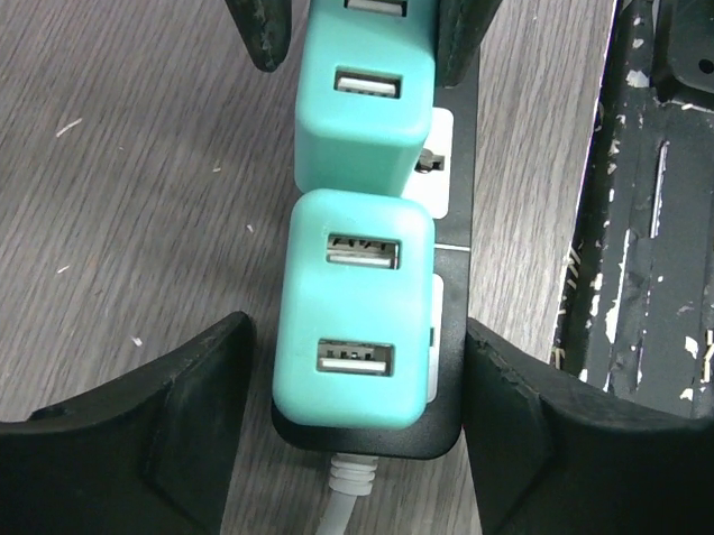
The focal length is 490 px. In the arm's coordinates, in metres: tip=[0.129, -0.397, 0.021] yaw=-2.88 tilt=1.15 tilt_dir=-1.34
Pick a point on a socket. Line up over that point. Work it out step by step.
Socket: pixel (451, 367)
Going straight down, the gripper lands at: (352, 327)
Gap right in the image ≈ 0.024 m
Gap up in the image ≈ -0.015 m
Image right, in the arm's axes = (cos(yaw), sin(yaw)) = (cos(-2.88), sin(-2.88)) = (-0.966, -0.259)
Image up, in the arm's axes = (-sin(yaw), cos(yaw)) = (0.259, -0.966)
Move = gap right * image right + gap up * image up = 0.024 * (-0.966, -0.259) + (-0.015) * (0.259, -0.966) = (-0.027, 0.008) m
New position = tip + move = (0.129, -0.397) + (-0.027, 0.008) = (0.102, -0.389) m
Distance to move = sqrt((-0.027)^2 + 0.008^2) = 0.028 m
Already lined up (within 0.02 m)? 0.028 >= 0.02, so no
